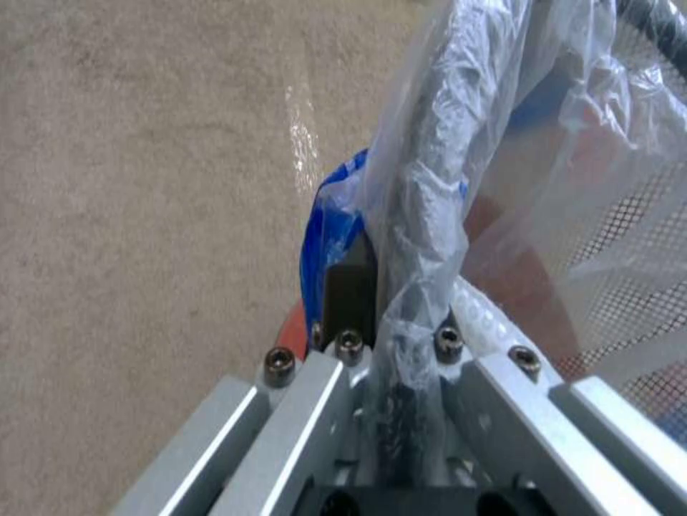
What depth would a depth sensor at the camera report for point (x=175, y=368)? 37.3 centimetres
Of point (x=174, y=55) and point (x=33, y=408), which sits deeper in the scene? point (x=174, y=55)
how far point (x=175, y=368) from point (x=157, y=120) 23.4 centimetres
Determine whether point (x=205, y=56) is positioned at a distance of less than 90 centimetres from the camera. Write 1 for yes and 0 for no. 1
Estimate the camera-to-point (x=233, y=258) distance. 42.7 centimetres
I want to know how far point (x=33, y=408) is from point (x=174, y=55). 34.6 centimetres
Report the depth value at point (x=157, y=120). 43.9 centimetres
